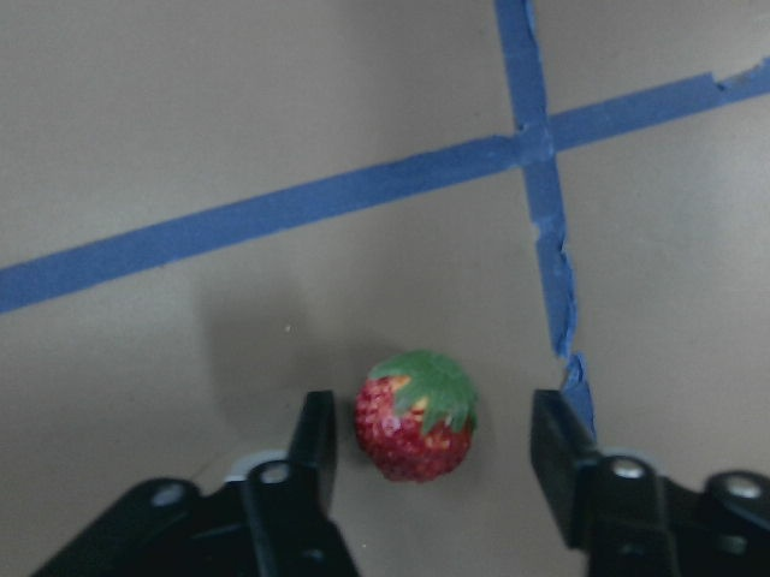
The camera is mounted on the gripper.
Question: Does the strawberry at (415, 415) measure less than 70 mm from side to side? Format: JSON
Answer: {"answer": true}

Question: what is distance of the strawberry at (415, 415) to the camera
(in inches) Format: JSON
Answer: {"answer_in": 5.2}

